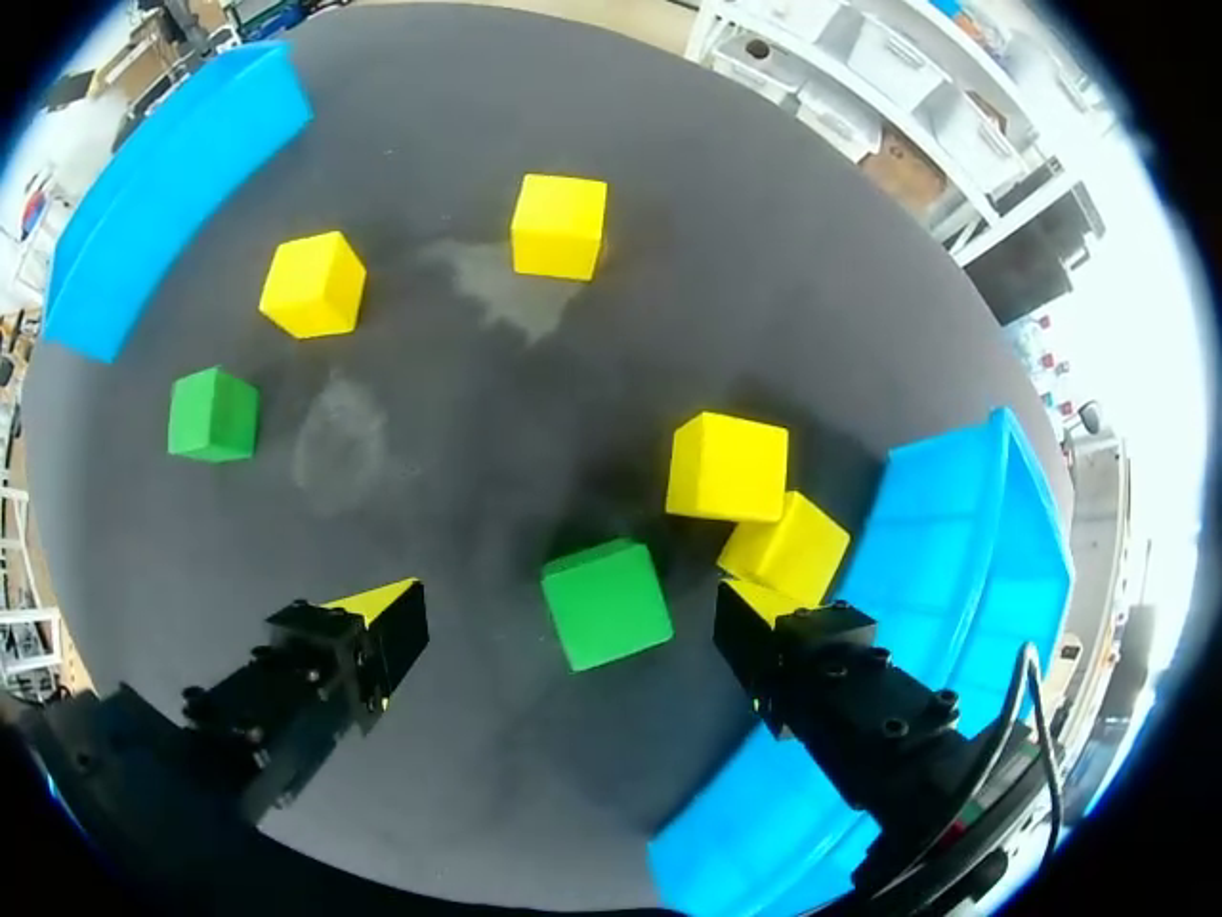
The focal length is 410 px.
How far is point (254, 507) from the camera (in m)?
0.122
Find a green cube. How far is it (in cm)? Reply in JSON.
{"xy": [606, 602], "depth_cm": 9.9}
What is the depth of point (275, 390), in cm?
13.0
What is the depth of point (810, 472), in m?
0.142
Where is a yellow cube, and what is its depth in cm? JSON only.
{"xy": [728, 467], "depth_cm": 10.8}
